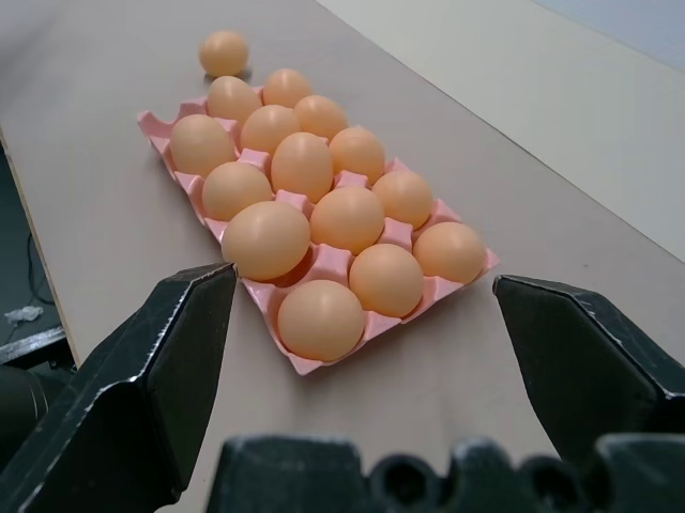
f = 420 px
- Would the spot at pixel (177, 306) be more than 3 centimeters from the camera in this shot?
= Yes.
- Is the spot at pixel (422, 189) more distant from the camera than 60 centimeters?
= No.
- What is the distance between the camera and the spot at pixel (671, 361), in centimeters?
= 6.1
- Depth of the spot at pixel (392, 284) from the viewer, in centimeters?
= 21.1
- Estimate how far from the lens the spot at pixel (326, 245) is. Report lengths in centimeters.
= 23.6
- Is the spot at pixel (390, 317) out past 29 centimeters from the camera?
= No.
